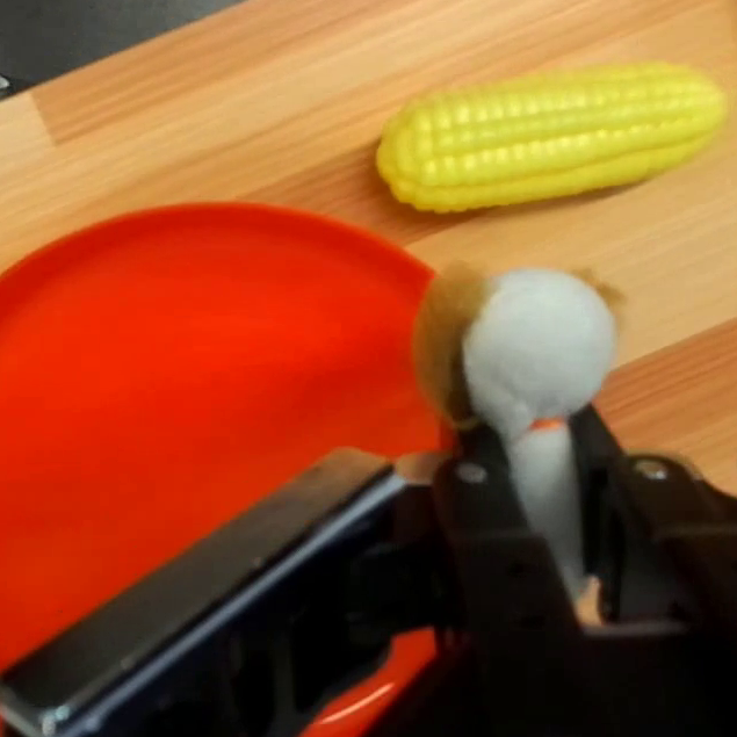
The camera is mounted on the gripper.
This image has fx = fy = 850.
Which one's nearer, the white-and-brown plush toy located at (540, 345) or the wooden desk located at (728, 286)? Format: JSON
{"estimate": "white-and-brown plush toy"}

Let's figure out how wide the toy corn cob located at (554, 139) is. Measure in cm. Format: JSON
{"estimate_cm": 3.2}

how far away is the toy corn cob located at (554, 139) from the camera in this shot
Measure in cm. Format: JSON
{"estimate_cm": 22.1}

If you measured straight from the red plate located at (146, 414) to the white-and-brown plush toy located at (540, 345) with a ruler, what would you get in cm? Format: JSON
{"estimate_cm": 13.9}

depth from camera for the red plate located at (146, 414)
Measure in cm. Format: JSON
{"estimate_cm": 24.7}

